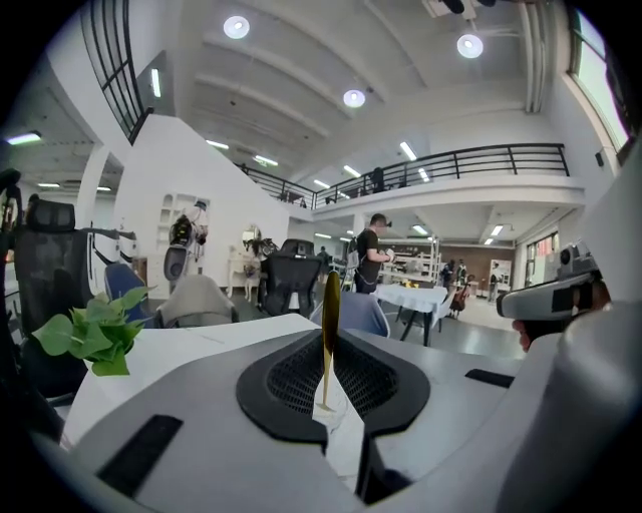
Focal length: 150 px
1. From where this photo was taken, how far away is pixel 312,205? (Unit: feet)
17.2 feet
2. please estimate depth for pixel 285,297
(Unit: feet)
4.5 feet
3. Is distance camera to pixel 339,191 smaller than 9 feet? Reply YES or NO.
NO
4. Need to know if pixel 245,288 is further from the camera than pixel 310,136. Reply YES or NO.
NO
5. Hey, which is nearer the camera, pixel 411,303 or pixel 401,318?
pixel 411,303
